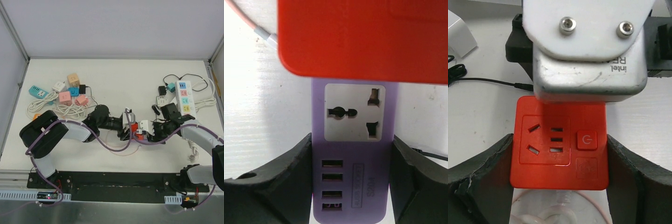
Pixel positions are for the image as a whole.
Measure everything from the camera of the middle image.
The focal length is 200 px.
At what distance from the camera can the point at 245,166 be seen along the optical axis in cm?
16.0

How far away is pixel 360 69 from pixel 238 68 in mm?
107

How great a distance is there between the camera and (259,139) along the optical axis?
154mm

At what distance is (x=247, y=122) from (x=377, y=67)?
0.12 meters

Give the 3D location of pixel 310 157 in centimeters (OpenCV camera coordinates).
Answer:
(-1.5, 2.7, 12.1)

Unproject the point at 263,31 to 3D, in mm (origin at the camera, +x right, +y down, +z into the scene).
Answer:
(-46, -51, 133)

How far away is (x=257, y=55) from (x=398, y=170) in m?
0.11

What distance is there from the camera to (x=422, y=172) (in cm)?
7.4

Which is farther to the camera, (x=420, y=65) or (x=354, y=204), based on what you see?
(x=354, y=204)

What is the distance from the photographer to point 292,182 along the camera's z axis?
8.7 cm

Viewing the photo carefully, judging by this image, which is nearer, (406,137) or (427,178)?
(427,178)

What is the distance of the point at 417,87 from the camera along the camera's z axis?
15.1cm

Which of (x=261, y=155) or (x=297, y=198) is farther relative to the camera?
(x=261, y=155)

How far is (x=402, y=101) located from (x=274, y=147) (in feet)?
0.34

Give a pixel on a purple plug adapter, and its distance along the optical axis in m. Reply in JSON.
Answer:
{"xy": [352, 154], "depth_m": 0.116}

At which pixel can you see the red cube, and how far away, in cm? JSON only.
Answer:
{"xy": [399, 42], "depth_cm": 5.8}

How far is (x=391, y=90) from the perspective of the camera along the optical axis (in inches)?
4.22

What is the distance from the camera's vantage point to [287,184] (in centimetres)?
8.1

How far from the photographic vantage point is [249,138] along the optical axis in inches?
6.04
